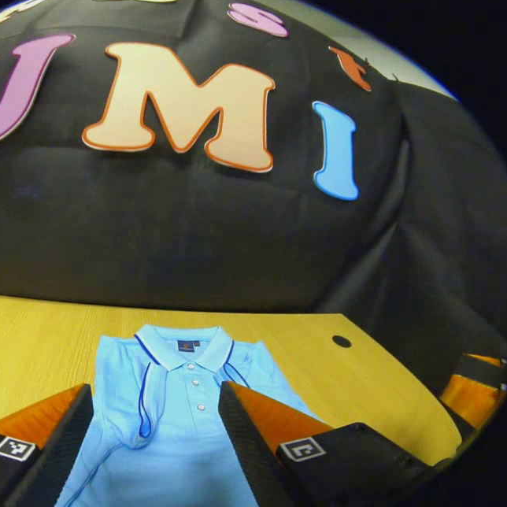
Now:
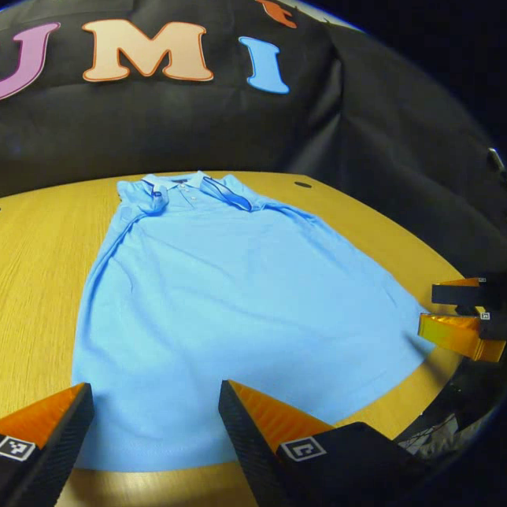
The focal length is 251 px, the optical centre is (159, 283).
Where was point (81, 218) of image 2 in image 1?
hidden
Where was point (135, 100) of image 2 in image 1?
[153, 191]
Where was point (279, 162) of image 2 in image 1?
[319, 297]
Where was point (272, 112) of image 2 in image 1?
[332, 230]
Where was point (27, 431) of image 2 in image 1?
on the gripper
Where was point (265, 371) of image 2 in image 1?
out of view
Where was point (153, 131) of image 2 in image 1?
[170, 247]
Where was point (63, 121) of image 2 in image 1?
[45, 210]
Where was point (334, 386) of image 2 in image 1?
out of view
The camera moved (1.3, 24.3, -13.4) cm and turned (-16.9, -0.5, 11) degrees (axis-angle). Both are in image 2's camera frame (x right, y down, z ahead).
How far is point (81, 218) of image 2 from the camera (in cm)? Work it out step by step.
Same point in image 1: hidden, so can't triangulate
Depth ≈ 38.6 cm
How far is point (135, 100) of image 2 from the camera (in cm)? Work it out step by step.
Same point in image 1: (153, 191)
Lens distortion: too large to triangulate
Depth ≈ 45.6 cm
